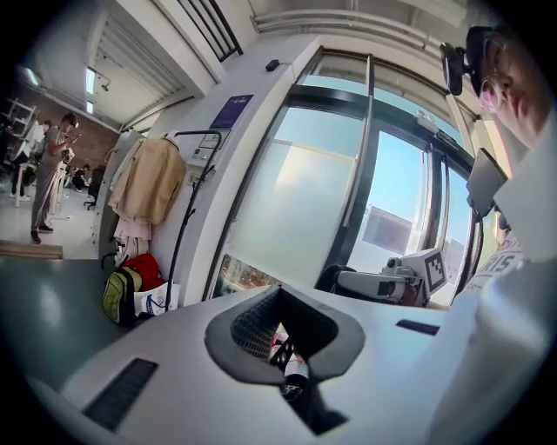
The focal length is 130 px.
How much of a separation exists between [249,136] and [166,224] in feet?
3.900

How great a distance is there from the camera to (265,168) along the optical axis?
134.9 cm

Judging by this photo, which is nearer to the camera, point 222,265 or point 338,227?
point 338,227

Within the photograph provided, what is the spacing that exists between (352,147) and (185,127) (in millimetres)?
2007

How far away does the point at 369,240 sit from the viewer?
102.7 centimetres

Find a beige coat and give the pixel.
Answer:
(152, 179)

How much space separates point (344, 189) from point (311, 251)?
2.218 ft

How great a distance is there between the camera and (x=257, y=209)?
130.6 cm

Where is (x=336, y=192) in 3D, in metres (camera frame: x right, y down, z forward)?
(0.542, -0.276, 1.179)

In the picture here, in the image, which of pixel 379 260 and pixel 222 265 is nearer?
pixel 379 260

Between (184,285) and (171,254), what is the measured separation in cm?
33.4

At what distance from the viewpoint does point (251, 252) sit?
1.264m

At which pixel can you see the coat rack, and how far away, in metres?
(179, 236), 0.703 metres

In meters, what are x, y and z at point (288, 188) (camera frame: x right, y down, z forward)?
(0.090, -0.329, 1.274)

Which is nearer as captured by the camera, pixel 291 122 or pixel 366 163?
pixel 366 163

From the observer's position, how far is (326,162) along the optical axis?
123.5 cm

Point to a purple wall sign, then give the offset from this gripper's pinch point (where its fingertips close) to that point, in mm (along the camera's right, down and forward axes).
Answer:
(231, 110), offset (-497, -1195, 961)

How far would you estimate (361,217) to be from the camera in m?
1.051

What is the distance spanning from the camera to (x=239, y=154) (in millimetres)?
1055

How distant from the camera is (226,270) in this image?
136.0cm
